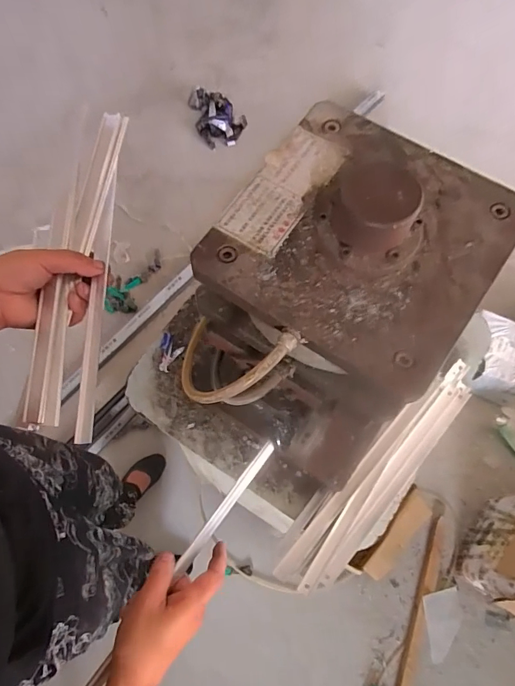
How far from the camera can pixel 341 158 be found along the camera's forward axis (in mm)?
434

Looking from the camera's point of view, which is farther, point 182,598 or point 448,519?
point 448,519

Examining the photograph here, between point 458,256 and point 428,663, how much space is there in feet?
4.511

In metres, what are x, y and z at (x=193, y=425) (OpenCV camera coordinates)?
(-0.092, 0.121, 0.583)

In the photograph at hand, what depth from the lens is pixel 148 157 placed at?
1962mm

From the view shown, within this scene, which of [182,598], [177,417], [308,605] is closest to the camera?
[182,598]

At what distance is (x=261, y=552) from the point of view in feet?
4.088

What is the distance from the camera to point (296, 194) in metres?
0.409

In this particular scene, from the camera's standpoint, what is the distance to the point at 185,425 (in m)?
0.584

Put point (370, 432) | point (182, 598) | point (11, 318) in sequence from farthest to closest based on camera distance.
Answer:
1. point (370, 432)
2. point (11, 318)
3. point (182, 598)

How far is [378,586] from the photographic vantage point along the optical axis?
1.267 metres

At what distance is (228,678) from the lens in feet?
3.951

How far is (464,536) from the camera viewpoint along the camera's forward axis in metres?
1.351

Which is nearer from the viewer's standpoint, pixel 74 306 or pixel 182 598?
pixel 182 598

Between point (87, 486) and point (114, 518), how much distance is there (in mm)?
357

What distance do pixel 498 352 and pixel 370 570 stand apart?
0.822 m

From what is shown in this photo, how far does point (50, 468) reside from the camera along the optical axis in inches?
22.84

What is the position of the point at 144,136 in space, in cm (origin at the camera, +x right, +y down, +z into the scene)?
(-49.1, -85.0, 195.7)

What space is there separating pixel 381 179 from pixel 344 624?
1369 millimetres

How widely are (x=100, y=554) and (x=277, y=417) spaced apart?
0.335 m

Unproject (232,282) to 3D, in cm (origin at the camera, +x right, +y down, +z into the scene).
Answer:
(-2.3, -4.7, 36.8)

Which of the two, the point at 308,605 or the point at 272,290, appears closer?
the point at 272,290

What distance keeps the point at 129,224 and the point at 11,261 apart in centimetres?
157.3
